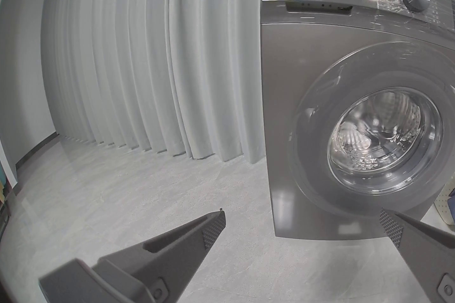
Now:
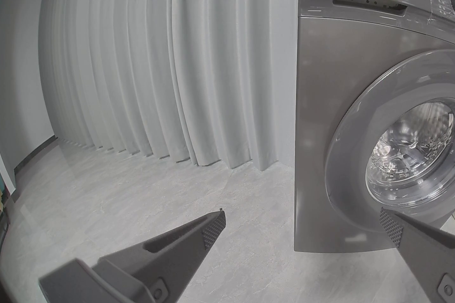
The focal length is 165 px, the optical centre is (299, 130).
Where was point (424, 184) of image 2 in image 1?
[394, 175]
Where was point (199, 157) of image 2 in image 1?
[194, 151]
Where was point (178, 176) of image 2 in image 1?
[174, 168]
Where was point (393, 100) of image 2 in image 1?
[344, 91]
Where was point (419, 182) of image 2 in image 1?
[389, 172]
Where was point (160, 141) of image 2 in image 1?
[158, 136]
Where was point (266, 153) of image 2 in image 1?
[256, 147]
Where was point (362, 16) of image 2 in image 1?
[313, 20]
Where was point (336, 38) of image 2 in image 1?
[291, 40]
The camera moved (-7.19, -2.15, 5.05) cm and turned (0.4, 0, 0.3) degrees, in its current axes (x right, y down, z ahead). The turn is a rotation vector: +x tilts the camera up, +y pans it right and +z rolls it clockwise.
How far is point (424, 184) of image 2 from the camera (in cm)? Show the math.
Same point in image 1: (394, 175)
Lens distortion: too large to triangulate
Depth by eye ≈ 39.1 cm
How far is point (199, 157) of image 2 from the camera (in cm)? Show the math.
Same point in image 1: (194, 151)
Lens distortion: too large to triangulate
Depth by eye ≈ 91.7 cm
